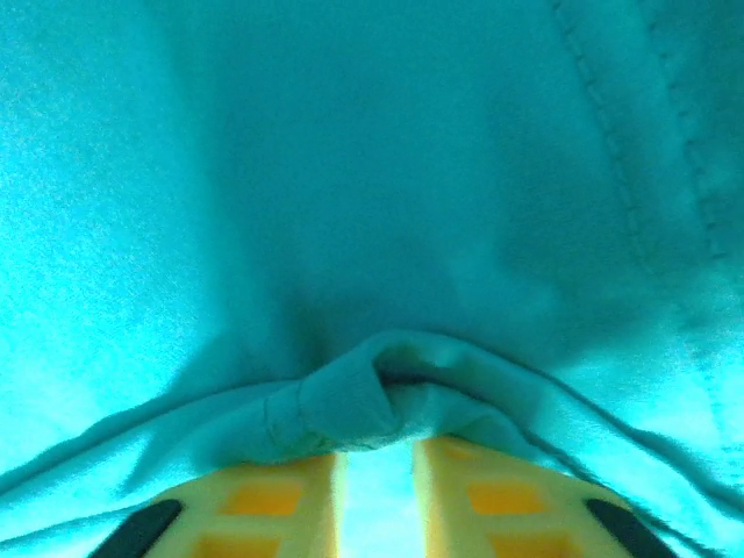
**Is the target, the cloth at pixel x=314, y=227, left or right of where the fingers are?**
Left

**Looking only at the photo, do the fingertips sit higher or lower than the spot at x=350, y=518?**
Higher

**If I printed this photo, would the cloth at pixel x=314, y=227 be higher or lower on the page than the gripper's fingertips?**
Higher

